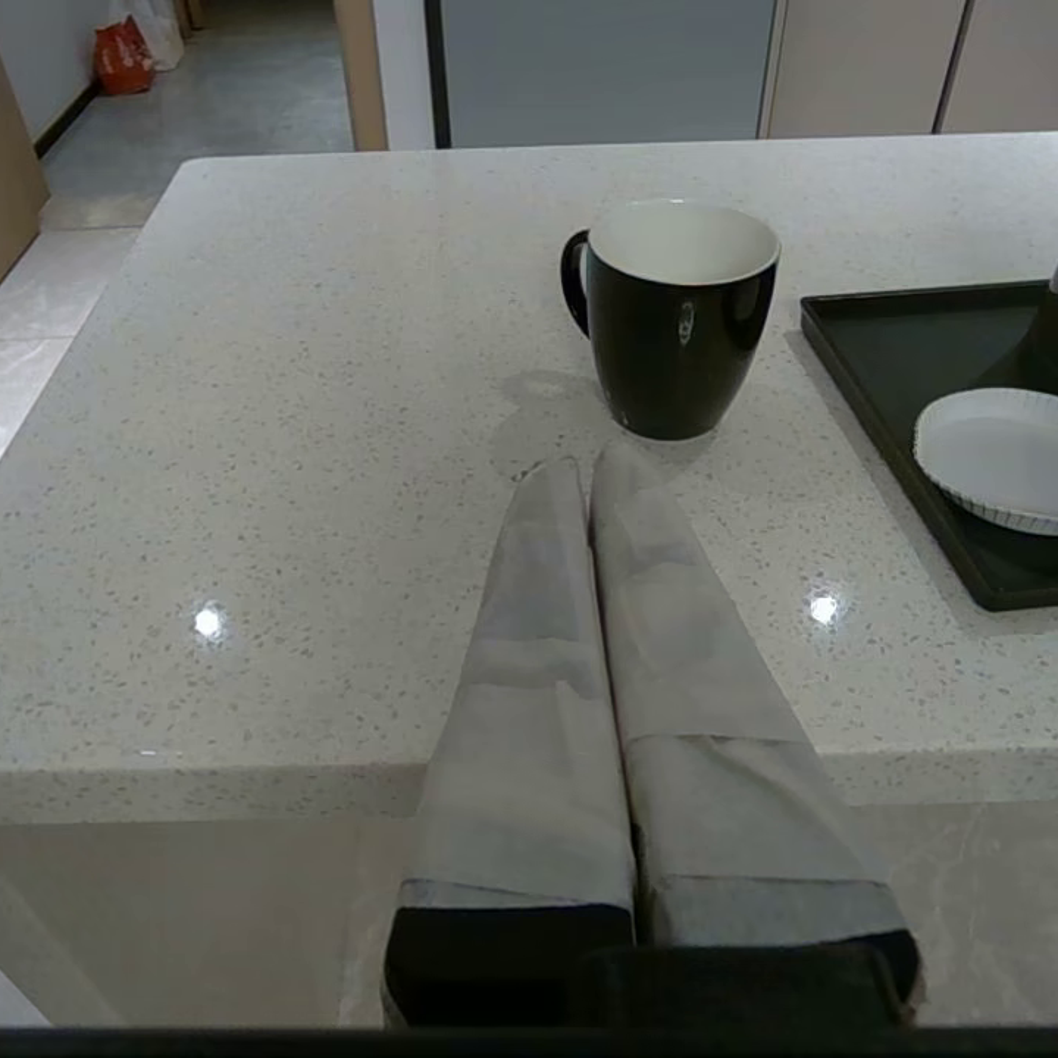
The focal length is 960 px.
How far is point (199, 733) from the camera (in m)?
0.363
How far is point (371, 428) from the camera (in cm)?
50.5
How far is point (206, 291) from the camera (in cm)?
61.7
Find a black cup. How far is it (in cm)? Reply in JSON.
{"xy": [669, 306], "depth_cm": 42.2}
